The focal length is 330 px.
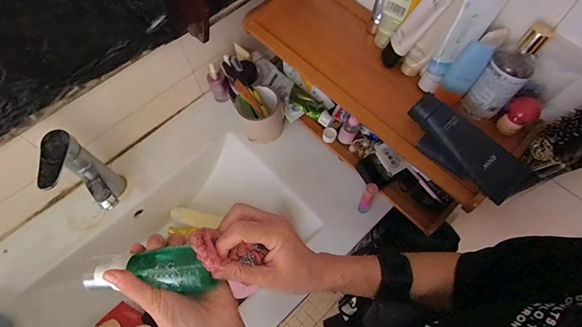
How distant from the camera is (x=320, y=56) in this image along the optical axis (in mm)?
569

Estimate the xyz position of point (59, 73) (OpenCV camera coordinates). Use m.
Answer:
(-0.341, -0.133, 0.493)

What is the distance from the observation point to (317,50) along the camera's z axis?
0.57 meters

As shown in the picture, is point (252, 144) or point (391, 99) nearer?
point (391, 99)

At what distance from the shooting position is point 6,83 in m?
0.45

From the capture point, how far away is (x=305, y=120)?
2.255 ft

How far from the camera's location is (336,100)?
0.54 m

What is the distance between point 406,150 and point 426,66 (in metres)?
0.13

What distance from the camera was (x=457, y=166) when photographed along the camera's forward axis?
0.46 meters

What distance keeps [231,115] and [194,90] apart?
10.6cm

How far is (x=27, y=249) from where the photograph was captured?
2.027 ft

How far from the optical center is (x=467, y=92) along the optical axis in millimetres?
485

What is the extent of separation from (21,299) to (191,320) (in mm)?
480

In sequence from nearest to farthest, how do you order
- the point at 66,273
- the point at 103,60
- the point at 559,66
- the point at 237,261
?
the point at 237,261, the point at 559,66, the point at 103,60, the point at 66,273

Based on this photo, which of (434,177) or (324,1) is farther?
(324,1)

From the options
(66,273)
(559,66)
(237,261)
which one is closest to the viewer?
(237,261)

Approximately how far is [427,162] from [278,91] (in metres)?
0.34

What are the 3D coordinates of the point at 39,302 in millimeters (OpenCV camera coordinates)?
(-441, 243, 585)

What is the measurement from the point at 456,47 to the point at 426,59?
1.77 inches

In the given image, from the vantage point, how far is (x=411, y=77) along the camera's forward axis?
53.8 cm

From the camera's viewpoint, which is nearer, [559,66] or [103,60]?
[559,66]

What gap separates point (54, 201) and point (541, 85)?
2.794ft

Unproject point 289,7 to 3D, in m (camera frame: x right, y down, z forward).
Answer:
(-0.003, -0.285, 0.609)
